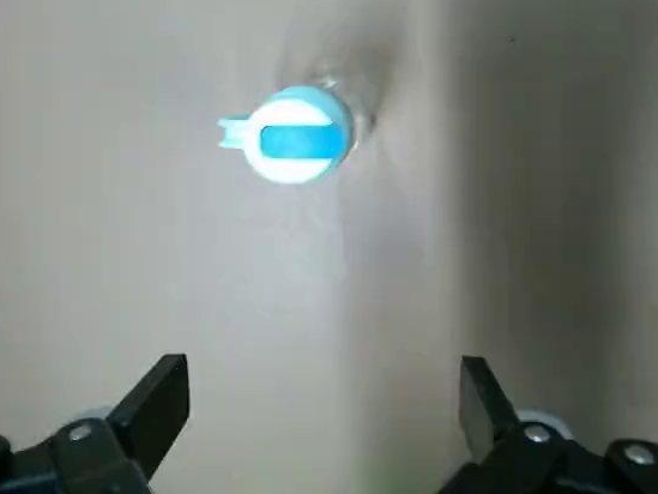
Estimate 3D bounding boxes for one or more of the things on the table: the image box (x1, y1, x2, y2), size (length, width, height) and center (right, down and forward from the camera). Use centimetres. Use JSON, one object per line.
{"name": "blue and white bottle", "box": [218, 66, 373, 183], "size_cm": [8.0, 7.9, 19.2], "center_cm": [-0.7, -10.8, 38.0]}

